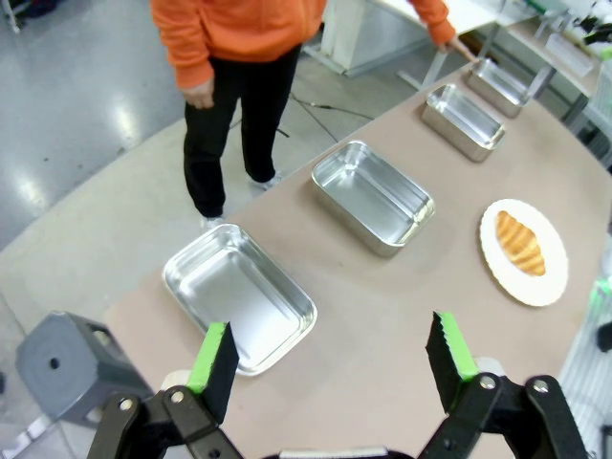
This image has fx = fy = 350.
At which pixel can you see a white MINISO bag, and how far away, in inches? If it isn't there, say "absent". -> absent
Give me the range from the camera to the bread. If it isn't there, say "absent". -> about 20.9 inches
